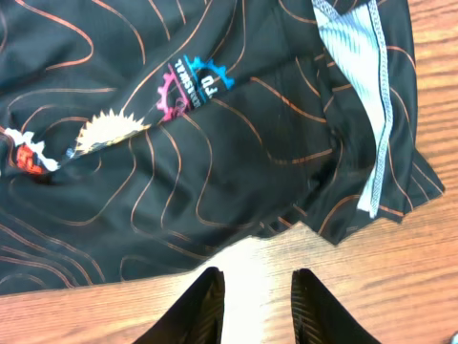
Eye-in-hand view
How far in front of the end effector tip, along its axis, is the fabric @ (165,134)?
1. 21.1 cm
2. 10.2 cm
2
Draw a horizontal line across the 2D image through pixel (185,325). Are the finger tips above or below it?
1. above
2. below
1
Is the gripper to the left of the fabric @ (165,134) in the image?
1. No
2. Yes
1
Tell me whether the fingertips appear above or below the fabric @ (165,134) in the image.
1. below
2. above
1
